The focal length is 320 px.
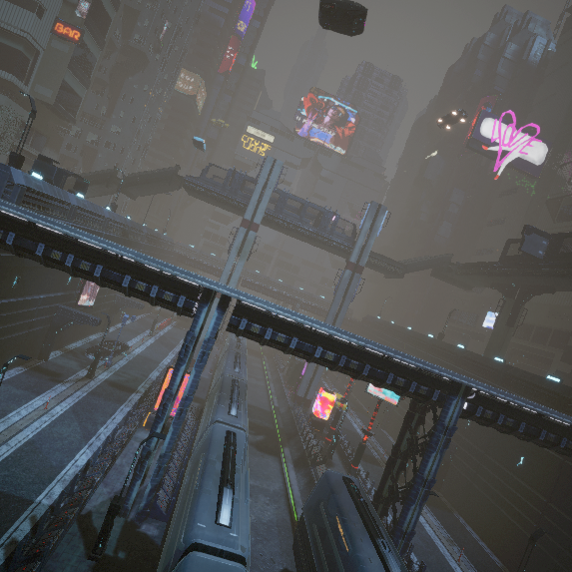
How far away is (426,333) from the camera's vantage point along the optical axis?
7165cm

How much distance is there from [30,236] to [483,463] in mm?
37085

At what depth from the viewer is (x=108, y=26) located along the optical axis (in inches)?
1766

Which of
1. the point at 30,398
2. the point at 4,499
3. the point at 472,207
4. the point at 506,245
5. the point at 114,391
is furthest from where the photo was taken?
the point at 472,207

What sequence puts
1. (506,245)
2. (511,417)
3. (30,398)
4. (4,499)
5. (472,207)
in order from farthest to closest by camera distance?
(472,207) → (506,245) → (30,398) → (511,417) → (4,499)

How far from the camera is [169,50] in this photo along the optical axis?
59106 mm

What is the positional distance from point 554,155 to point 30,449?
76.0m

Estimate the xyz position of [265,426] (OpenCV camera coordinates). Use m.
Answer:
(-2.27, 14.72, 33.36)

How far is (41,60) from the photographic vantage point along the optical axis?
128 feet

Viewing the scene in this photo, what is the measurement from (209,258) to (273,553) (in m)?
66.4

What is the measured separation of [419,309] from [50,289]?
6967 cm

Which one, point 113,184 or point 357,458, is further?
point 113,184

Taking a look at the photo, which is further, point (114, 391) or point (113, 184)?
point (113, 184)

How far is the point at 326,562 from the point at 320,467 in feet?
37.2

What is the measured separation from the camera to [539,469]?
24.6 metres

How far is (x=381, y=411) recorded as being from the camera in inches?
1844

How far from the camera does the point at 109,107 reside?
60.0m

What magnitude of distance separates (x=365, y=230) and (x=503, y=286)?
57.3 ft

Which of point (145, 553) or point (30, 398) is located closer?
point (145, 553)

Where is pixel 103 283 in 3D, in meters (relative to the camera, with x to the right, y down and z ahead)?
(-8.72, -0.15, 14.88)

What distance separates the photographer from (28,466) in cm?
1587

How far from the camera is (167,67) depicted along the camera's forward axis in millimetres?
62913

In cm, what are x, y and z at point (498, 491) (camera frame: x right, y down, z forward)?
(1731, 1680, 2677)
